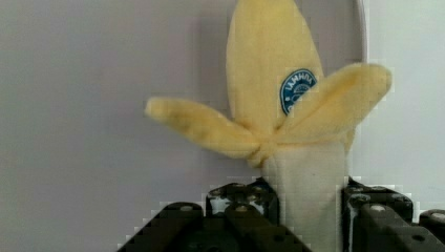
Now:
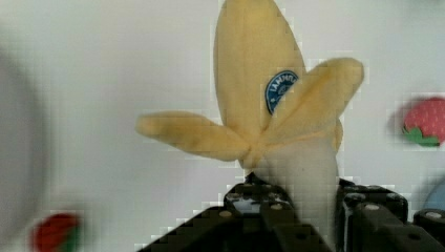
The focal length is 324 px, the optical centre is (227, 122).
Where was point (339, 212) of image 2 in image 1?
on the gripper
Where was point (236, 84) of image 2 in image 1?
moved
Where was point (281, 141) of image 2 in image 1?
moved
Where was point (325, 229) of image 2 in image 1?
moved
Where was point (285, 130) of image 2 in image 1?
moved
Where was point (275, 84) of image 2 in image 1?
moved
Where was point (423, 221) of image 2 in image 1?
on the gripper
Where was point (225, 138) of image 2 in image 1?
moved
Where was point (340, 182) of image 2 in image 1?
on the gripper
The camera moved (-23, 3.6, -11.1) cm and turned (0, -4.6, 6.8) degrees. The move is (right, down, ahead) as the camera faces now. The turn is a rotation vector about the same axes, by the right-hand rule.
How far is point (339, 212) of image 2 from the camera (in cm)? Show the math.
In image 1: it moves with the camera, so can't triangulate
Depth by eye: about 14.5 cm
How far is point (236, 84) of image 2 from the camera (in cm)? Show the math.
In image 1: it moved, so can't triangulate
Depth by eye: about 17.8 cm
